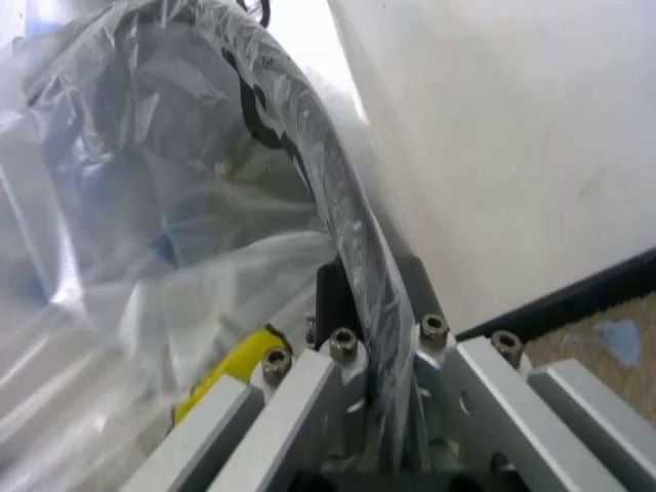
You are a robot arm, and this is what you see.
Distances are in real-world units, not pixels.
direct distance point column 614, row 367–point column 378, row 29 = 410 millimetres
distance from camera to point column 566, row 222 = 397 millimetres
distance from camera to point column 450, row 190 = 383 millimetres
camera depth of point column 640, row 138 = 351 millimetres
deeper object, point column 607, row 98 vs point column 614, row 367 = point column 614, row 367
